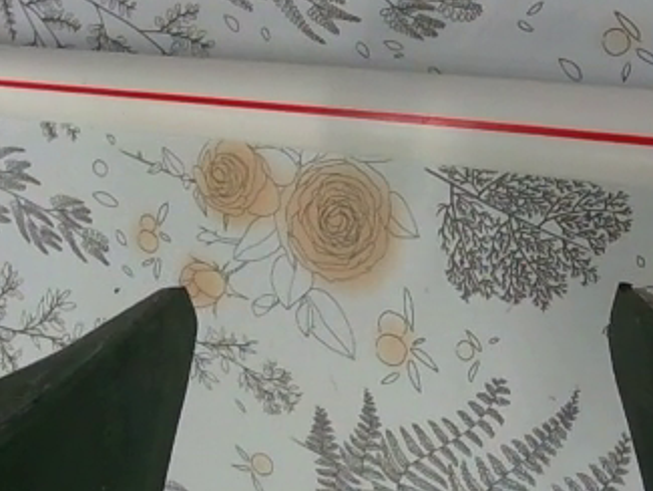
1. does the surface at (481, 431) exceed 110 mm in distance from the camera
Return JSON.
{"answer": true}
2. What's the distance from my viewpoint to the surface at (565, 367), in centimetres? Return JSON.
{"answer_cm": 22.4}
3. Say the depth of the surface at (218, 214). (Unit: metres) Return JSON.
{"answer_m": 0.271}
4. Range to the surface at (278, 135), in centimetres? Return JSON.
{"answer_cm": 23.6}
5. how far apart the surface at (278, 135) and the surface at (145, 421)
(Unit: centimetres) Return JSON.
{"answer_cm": 12.5}
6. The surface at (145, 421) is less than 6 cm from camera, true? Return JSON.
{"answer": false}
